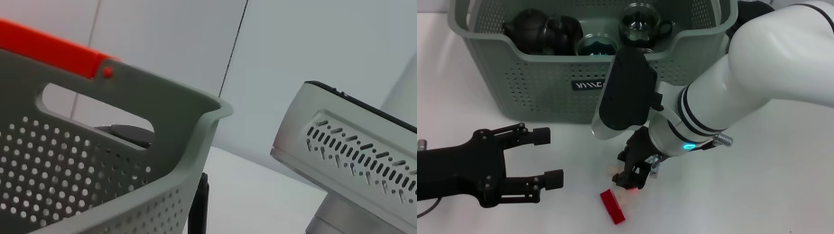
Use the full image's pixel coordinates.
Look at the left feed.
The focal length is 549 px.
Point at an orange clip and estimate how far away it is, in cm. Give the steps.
Location: (55, 52)
Endpoints: (47, 63), (56, 36)
Size in pixels = sqrt((56 - 47)**2 + (63 - 36)**2) = 28 px
Physical size ~ 2.4 cm
Depth = focal length * physical size / size in pixels = 549 * 2.4 / 28 = 47.1 cm
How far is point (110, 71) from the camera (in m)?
0.45
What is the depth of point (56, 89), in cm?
62.7
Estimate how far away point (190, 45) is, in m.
0.88
